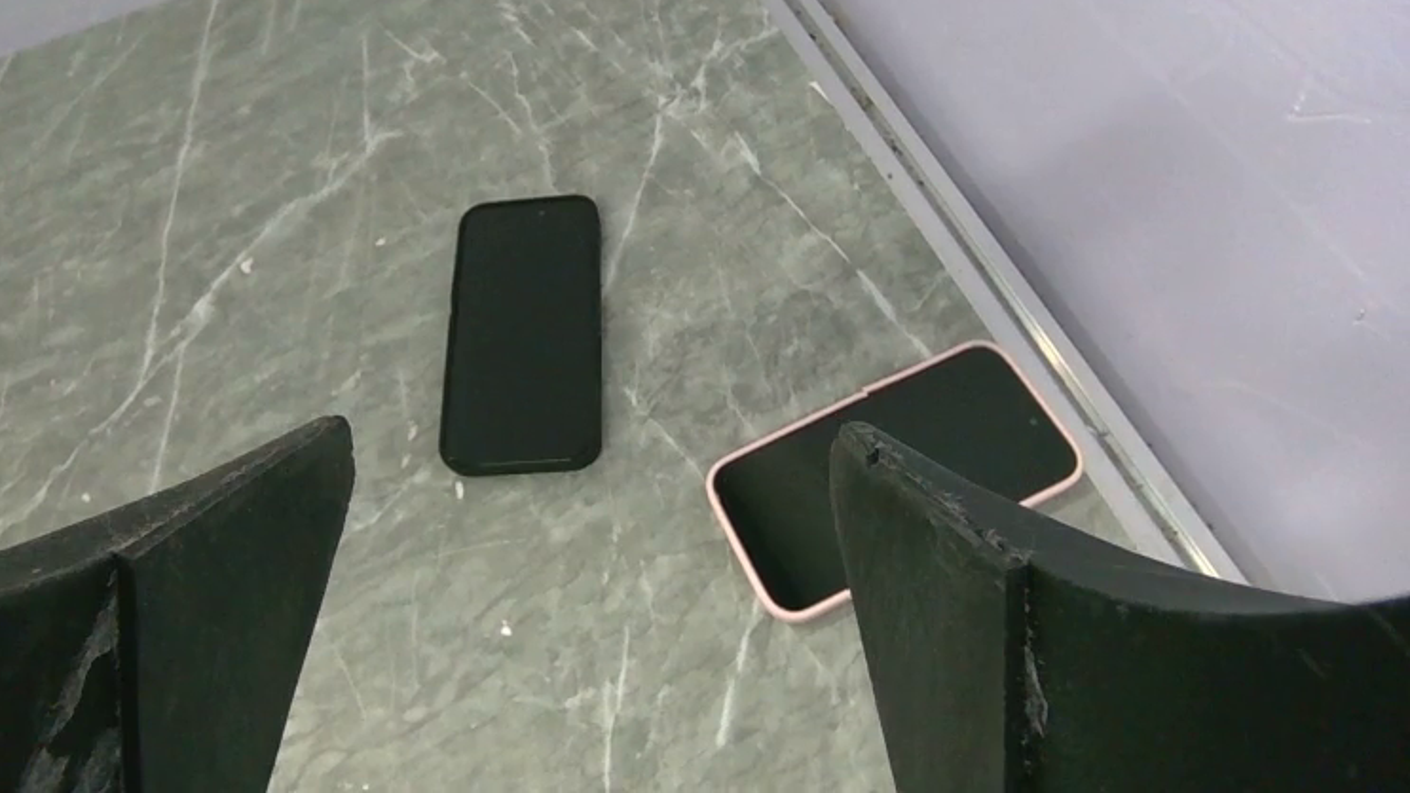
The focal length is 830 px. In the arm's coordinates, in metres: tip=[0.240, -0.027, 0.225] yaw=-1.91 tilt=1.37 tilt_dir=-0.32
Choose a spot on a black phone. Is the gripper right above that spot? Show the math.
Black phone: at (524, 336)
Going straight down, the gripper lands at: (677, 629)
Gap right in the picture: about -0.071 m
Gap up in the picture: about 0.137 m
Picture right, in the arm's axes = (cos(yaw), sin(yaw)) = (cos(-1.91), sin(-1.91)) = (-0.333, -0.943)
Picture up, in the arm's axes = (-sin(yaw), cos(yaw)) = (0.943, -0.333)
Move = gap right * picture right + gap up * picture up = -0.071 * (-0.333, -0.943) + 0.137 * (0.943, -0.333) = (0.153, 0.021) m
Target = tip + move = (0.240, -0.027) + (0.153, 0.021) = (0.393, -0.006) m
Distance to move = sqrt(0.153^2 + 0.021^2) = 0.154 m
Lined up (within 0.02 m)? 0.154 >= 0.02, so no
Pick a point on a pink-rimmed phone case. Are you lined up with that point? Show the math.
Pink-rimmed phone case: at (940, 420)
Going straight down, the gripper lands at: (677, 629)
Gap right in the picture: about 0.120 m
Gap up in the picture: about 0.086 m
Picture right, in the arm's axes = (cos(yaw), sin(yaw)) = (cos(-1.91), sin(-1.91)) = (-0.333, -0.943)
Picture up, in the arm's axes = (-sin(yaw), cos(yaw)) = (0.943, -0.333)
Move = gap right * picture right + gap up * picture up = 0.120 * (-0.333, -0.943) + 0.086 * (0.943, -0.333) = (0.041, -0.142) m
Target = tip + move = (0.240, -0.027) + (0.041, -0.142) = (0.281, -0.169) m
Distance to move = sqrt(0.041^2 + (-0.142)^2) = 0.148 m
Lined up (within 0.02 m)? 0.148 >= 0.02, so no
